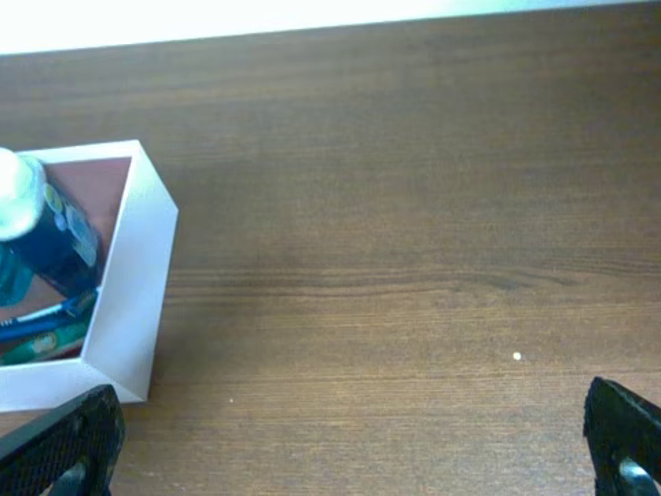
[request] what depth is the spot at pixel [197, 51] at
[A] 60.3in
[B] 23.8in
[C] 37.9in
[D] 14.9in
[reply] [B] 23.8in
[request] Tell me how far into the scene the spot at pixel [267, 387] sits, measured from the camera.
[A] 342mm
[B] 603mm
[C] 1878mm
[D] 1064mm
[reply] [A] 342mm
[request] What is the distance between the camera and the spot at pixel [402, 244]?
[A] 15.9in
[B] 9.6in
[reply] [A] 15.9in
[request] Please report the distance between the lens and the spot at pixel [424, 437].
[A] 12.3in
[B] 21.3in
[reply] [A] 12.3in
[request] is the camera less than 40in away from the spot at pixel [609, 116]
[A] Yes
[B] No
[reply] [A] Yes
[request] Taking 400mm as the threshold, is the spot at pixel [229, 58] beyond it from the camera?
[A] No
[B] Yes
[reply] [B] Yes
